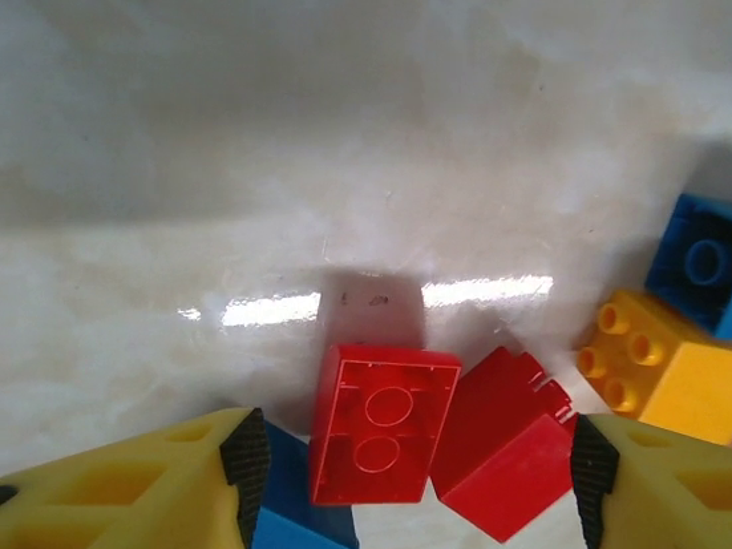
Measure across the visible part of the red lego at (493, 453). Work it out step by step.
Real span ≈ 4.4 cm
Opposite edges: (443, 500), (562, 390)
Span in the image = √((562 − 443)² + (500 − 390)²) = 162 px
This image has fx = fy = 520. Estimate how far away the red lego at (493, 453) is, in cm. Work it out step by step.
Distance from the camera = focal length × real span / span in the image = 520 × 4.4 / 162 = 14.1 cm
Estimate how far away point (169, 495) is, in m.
0.06
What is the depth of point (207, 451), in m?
0.07
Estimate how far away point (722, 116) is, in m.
0.15
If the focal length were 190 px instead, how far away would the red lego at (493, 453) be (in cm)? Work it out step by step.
Distance from the camera = focal length × real span / span in the image = 190 × 4.4 / 162 = 5.2 cm
